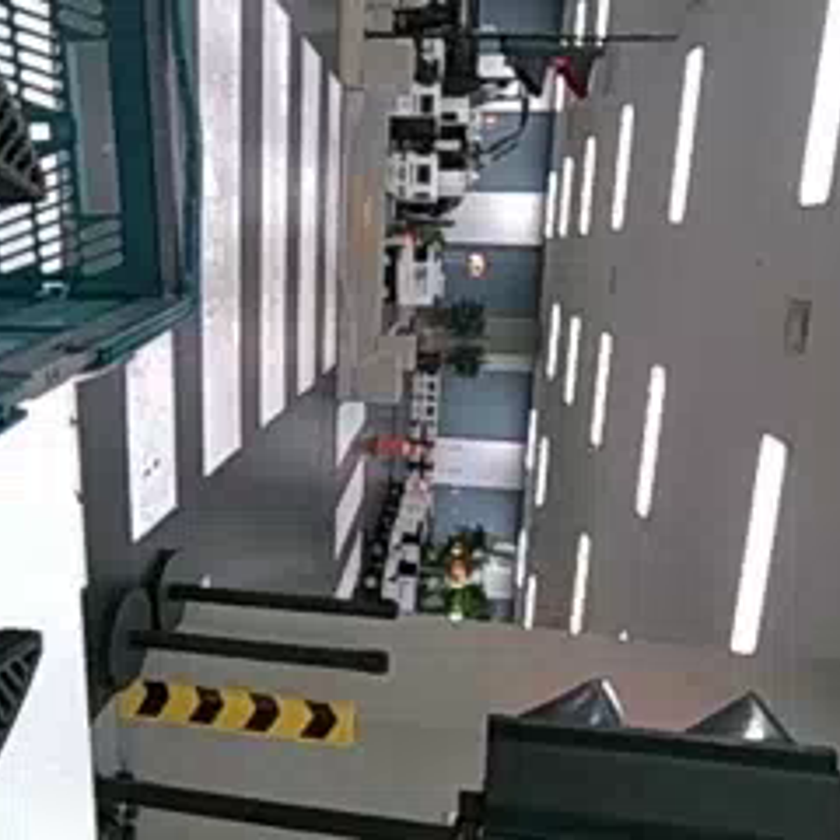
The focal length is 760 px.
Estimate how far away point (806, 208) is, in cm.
369.7
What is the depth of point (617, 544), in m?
7.088
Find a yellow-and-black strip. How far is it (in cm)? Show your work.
Position in the image: (225, 708)
Edges: (120, 700), (353, 725)
Span in pixels = sqrt((353 - 120)^2 + (725 - 700)^2) = 234 px
True span ≈ 78.2 cm
Depth = focal length * true span / span in pixels = 760 * 78.2 / 234 = 254.0 cm
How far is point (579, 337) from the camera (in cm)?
979.8
